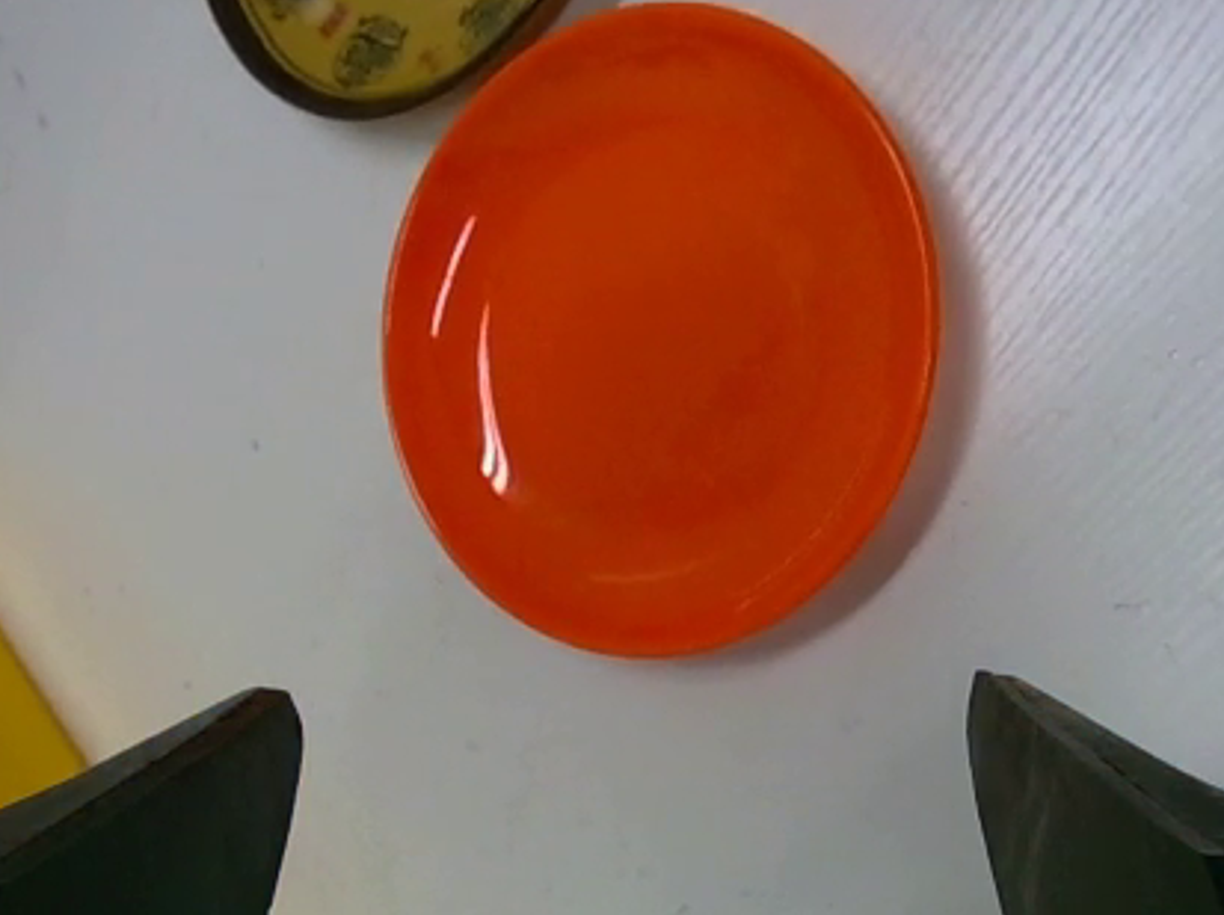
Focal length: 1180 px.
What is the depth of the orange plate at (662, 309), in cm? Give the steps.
Real size ~ 14.8 cm
Edge pixels: (634, 652), (688, 6)
Size in pixels = sqrt((688 - 634)**2 + (652 - 6)**2) = 648 px
Distance from the camera = focal length * real size / size in pixels = 1180 * 14.8 / 648 = 27.0 cm
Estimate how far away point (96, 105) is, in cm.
38.9
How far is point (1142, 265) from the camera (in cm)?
23.3
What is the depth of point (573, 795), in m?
0.311
